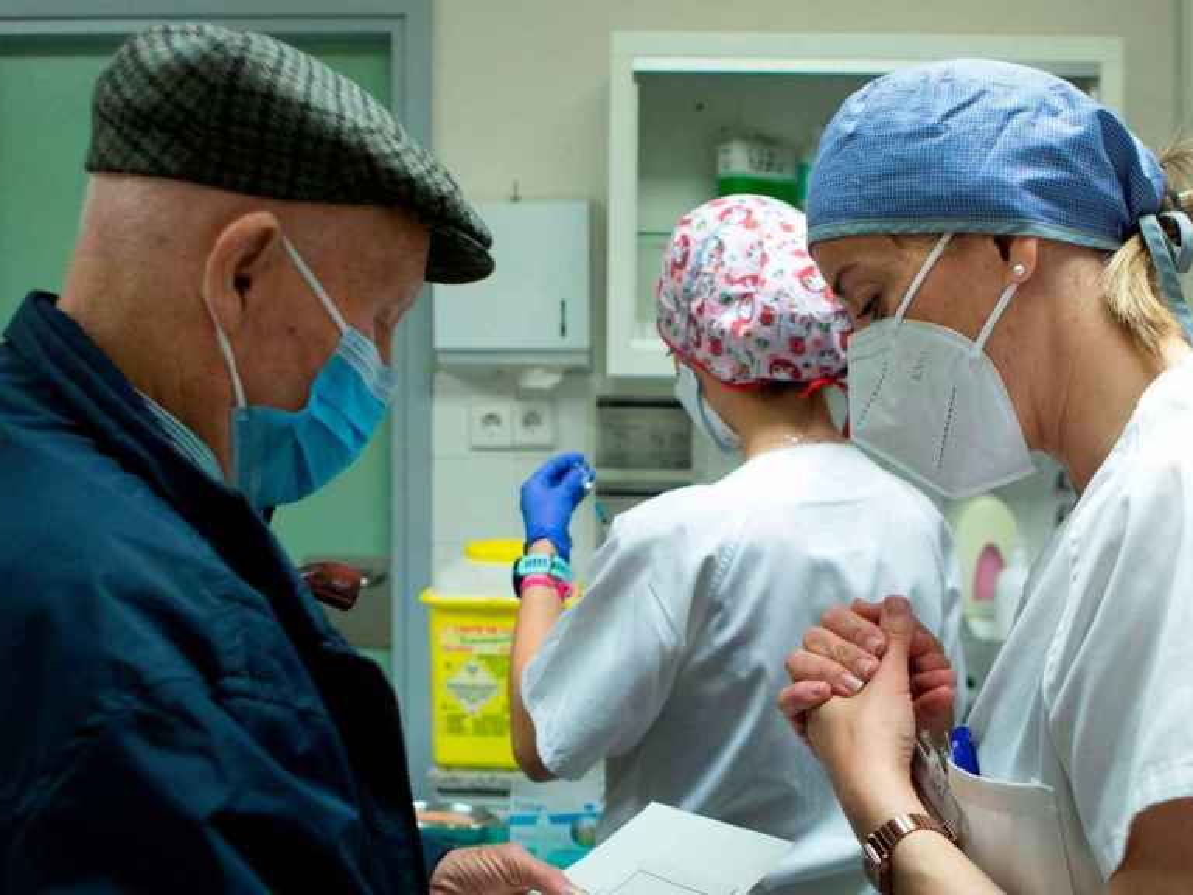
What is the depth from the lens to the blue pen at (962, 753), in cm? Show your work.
Edges: (963, 725), (971, 775)
Actual span across the view ~ 3.8 cm
Span in pixels = sqrt((971 - 963)**2 + (775 - 725)**2) = 51 px
Focal length ~ 1260 px
Distance = focal length * actual span / span in pixels = 1260 * 3.8 / 51 = 93.9 cm
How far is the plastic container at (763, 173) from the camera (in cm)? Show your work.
Edges: (715, 168), (801, 168)
Actual span across the view ~ 16.3 cm
Span in pixels = 801 - 715 = 86 px
Distance = focal length * actual span / span in pixels = 1260 * 16.3 / 86 = 238.8 cm
